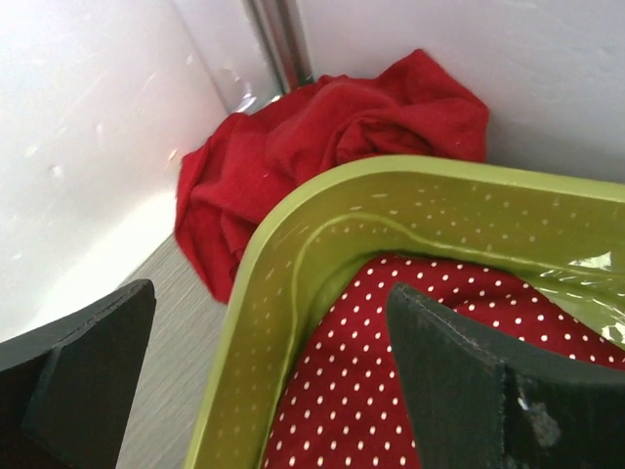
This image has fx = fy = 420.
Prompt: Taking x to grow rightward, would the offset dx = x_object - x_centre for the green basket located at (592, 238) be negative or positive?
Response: Positive.

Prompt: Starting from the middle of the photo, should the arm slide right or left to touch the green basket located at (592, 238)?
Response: Right.

